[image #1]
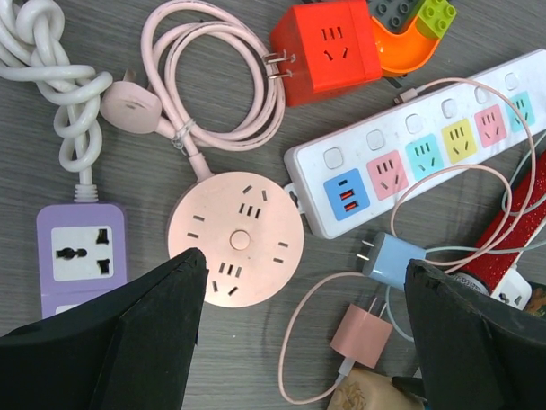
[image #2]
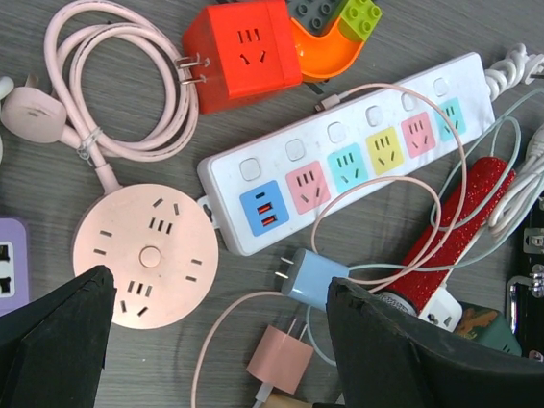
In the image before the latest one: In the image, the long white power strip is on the right.
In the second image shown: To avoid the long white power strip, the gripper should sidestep left.
